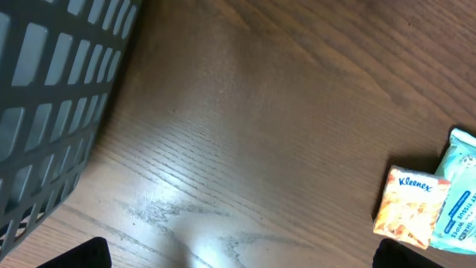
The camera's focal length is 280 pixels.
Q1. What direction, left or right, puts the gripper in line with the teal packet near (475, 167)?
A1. Right

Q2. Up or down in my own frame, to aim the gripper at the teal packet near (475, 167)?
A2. Down

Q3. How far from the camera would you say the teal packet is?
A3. ~27.7 centimeters

